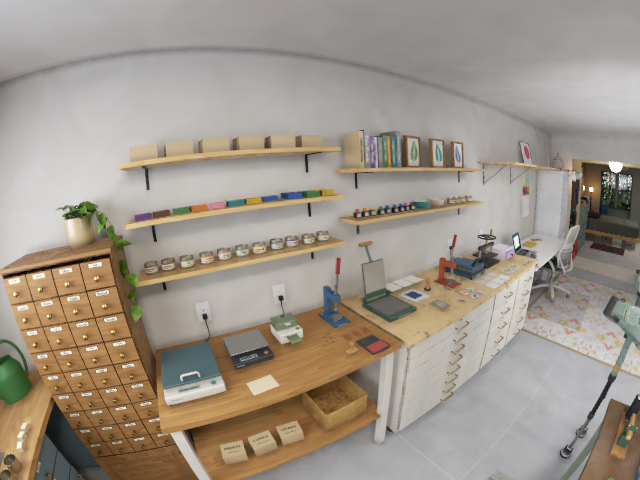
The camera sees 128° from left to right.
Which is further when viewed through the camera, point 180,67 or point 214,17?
point 180,67

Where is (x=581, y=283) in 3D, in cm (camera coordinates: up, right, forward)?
(-71.2, 428.3, 327.3)

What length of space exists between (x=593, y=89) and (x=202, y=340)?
10.993 feet

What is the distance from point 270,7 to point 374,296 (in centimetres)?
170.1

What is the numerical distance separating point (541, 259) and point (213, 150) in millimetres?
3410

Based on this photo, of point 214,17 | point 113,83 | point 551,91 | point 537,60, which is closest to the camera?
point 214,17

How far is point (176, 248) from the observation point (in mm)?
1335

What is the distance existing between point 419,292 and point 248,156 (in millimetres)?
1419

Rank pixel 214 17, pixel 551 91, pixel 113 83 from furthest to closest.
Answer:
pixel 551 91 > pixel 113 83 > pixel 214 17

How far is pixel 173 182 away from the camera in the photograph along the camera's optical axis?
1.271 m

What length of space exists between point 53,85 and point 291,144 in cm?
133.2

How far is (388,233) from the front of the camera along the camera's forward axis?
6.666ft

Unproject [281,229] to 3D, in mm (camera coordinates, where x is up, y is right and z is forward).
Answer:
(59, -218, 1613)

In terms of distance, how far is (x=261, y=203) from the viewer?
1.342m

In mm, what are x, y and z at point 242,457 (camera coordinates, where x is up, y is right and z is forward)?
(-1154, -411, 1177)

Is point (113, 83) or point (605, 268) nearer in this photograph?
point (113, 83)

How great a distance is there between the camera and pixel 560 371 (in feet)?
5.809

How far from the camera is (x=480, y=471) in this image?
3.791ft

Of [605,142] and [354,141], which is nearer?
[354,141]

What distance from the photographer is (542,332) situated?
2402mm

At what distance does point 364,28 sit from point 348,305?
162.1 centimetres

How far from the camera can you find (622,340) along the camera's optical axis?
5.800ft

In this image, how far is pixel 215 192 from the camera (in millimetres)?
1390
